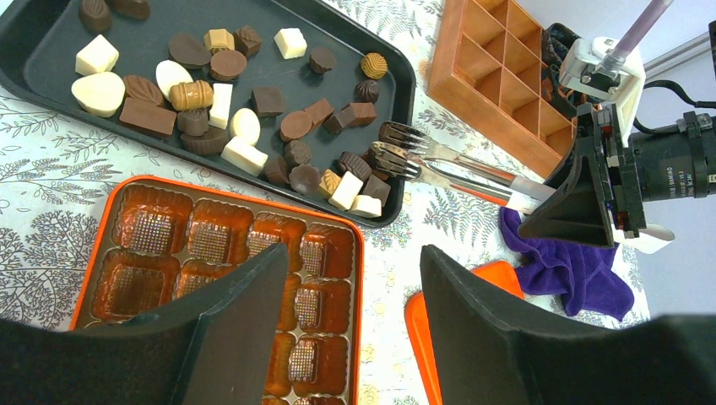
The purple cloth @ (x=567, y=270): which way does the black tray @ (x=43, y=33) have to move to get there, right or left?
Right
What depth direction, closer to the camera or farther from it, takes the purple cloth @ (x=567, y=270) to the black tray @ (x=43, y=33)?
Closer
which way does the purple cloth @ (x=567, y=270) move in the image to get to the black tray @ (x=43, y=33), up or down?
Up
